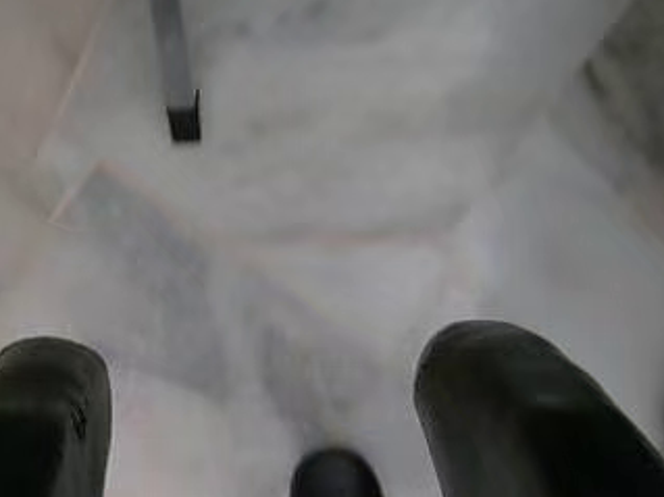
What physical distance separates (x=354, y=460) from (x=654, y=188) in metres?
0.297

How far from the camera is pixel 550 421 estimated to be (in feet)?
0.254

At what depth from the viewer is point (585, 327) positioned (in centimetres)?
64.9

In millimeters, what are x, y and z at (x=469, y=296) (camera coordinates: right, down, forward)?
(101, 37, 643)

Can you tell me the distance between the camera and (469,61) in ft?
2.143

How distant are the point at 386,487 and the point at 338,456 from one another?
0.145ft

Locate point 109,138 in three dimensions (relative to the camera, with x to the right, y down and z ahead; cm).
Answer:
(-16.8, -8.3, 62.8)

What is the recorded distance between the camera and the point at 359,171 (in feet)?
2.106

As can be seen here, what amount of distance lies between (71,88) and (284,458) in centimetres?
32.4

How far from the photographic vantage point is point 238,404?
62.5 cm

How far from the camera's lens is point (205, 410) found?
0.623m

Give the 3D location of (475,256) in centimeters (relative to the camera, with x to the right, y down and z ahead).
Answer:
(10.5, 0.8, 64.6)

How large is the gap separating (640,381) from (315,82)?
12.90 inches

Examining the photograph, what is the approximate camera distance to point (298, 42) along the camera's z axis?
64.2 centimetres

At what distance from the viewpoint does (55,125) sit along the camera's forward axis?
2.051 feet

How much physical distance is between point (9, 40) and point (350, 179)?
0.280m

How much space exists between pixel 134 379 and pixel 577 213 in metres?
0.352

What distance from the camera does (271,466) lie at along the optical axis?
0.623 meters
